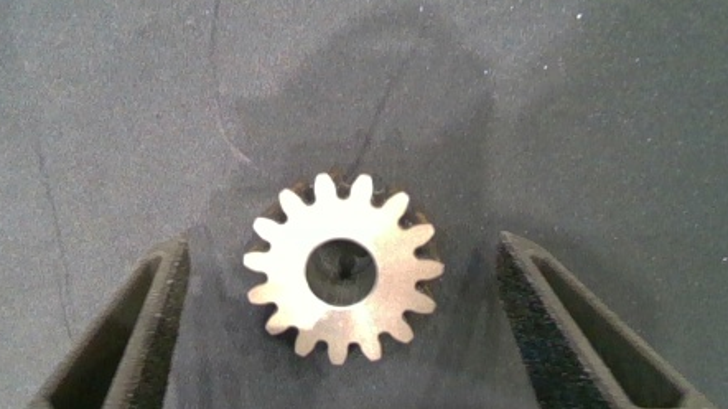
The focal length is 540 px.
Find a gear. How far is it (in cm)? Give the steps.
Location: (341, 246)
Opposite edges: (247, 268), (442, 268)
Apparent span = 442 - 247 = 195 px
Physical span: about 4.3 cm
Distance = focal length * physical span / apparent span = 540 * 4.3 / 195 = 11.9 cm
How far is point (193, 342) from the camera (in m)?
0.150
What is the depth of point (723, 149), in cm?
11.8
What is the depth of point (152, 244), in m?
0.144
